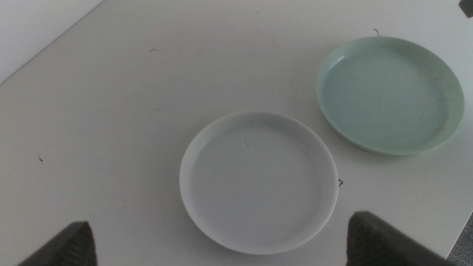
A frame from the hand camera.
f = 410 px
Question: Grasp planning: width of the mint green bowl at (390, 97)? Tell me briefly.
Answer: 18.5 cm, roughly.

Question: what depth is the mint green bowl at (390, 97) at
Tell me briefly.
Answer: Close to 56.3 cm.

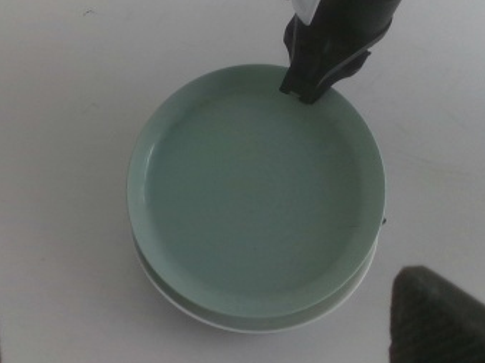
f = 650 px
Question: what depth is the mint green bowl at (255, 180) at
Tell me briefly.
Answer: Close to 45.9 cm.

